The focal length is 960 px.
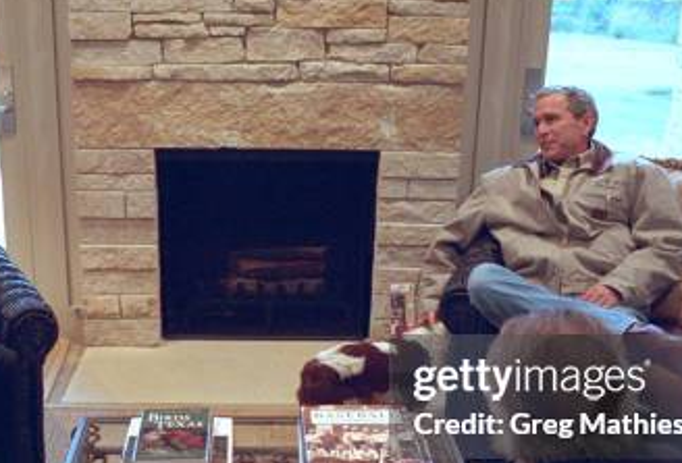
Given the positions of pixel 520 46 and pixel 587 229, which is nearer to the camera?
pixel 587 229

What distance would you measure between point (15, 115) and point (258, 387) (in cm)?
128

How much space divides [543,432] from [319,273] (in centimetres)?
242

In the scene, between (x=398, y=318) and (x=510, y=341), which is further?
(x=398, y=318)

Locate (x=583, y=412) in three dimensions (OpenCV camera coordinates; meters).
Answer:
(0.31, 0.23, 1.25)

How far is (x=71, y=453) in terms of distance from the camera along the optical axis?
2071mm

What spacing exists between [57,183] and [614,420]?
8.41 ft

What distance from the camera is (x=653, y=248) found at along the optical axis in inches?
108

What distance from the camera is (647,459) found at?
1.24 meters

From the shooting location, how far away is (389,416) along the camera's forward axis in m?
2.15

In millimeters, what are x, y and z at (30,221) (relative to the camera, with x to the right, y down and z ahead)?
(-1135, -38, 3431)

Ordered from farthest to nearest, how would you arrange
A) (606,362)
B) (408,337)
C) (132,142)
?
(132,142)
(408,337)
(606,362)

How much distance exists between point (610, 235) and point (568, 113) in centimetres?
37

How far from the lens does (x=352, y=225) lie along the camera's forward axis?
3.55 metres

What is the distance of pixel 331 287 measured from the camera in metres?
3.66

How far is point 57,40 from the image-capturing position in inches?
128

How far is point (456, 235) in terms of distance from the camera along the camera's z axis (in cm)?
294

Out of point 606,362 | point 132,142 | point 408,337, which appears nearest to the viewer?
point 606,362

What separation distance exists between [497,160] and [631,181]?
28.5 inches

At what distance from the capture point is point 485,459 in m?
2.79

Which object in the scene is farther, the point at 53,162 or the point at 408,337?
the point at 53,162

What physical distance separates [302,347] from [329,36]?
1.16m

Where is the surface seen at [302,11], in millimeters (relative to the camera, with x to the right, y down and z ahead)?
(-129, -731, 3195)
